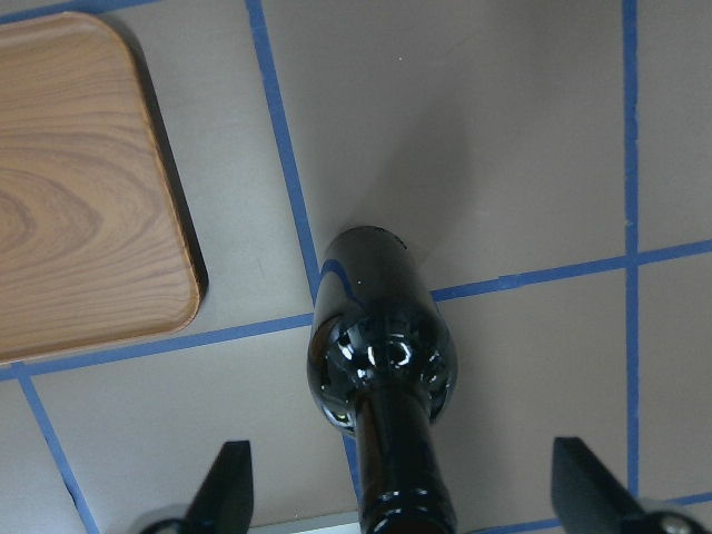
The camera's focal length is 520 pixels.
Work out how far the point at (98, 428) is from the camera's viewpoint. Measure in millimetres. Maybe 423 mm.
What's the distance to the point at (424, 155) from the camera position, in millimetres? Its depth is about 361 mm.
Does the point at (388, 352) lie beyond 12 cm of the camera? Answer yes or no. Yes.
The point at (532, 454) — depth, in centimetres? The camera is 44.7 cm from the point at (532, 454).
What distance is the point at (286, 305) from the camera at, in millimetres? 394 mm from the camera.
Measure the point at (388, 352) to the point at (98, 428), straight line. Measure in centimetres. Around 32.0 cm.
